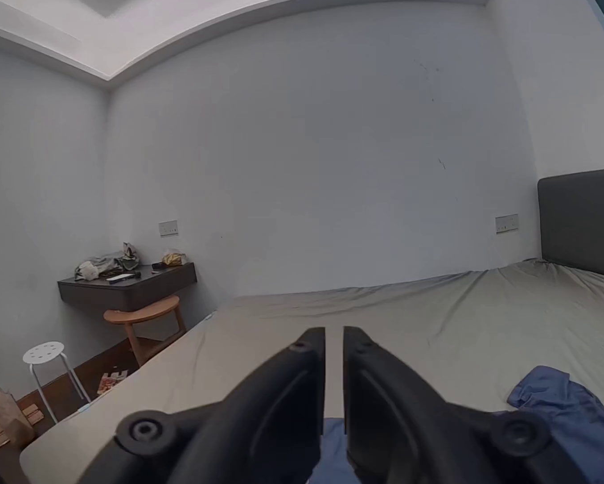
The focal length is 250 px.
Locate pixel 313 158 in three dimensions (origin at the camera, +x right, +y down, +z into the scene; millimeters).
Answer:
(60, -466, 1368)

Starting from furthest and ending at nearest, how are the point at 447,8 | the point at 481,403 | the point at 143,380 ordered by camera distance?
the point at 447,8 → the point at 143,380 → the point at 481,403

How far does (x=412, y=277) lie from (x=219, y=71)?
1823 mm

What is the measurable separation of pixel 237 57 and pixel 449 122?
56.74 inches

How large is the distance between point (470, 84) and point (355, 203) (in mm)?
1055

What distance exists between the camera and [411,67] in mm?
1161

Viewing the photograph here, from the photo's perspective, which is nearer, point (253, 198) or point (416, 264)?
point (416, 264)

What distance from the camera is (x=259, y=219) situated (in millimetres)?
1485

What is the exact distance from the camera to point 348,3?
115.1cm

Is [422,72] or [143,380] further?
[422,72]

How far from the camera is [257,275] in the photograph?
5.048 feet

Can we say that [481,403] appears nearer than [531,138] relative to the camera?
Yes

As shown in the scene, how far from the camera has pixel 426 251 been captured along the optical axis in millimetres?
1299

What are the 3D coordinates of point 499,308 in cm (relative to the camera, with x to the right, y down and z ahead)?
(76.1, 28.3, 77.2)

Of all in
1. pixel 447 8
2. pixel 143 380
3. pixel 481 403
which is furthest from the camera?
pixel 447 8

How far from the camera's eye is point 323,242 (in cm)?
141.9

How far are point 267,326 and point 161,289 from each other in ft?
2.27

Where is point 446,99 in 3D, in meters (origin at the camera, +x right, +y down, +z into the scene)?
(0.826, -0.822, 1.146)

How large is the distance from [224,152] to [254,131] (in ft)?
0.77

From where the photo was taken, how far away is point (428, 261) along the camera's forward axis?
1.30 metres

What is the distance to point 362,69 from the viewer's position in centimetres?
123.0

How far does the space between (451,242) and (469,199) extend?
10.62 inches

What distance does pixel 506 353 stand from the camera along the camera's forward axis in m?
0.52
